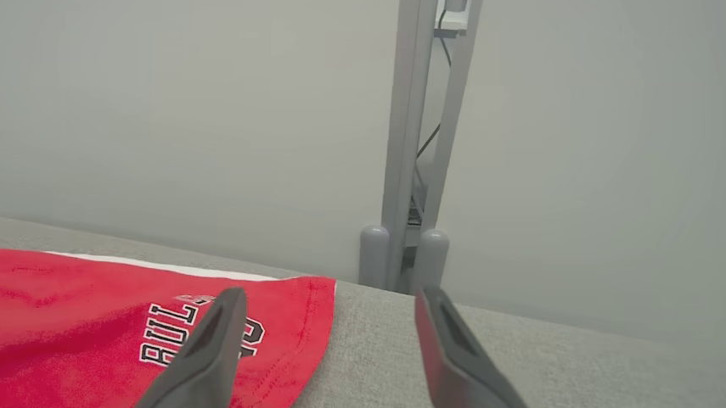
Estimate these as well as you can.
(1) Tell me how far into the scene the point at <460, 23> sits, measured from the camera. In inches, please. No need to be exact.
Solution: 15
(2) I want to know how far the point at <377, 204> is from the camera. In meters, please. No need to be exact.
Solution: 0.50
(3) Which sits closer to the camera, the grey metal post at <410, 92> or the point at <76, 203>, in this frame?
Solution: grey metal post at <410, 92>
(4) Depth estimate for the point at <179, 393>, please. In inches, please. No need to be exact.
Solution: 3
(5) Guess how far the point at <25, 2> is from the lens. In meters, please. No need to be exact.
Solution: 0.43
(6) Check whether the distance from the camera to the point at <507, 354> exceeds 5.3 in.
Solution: yes
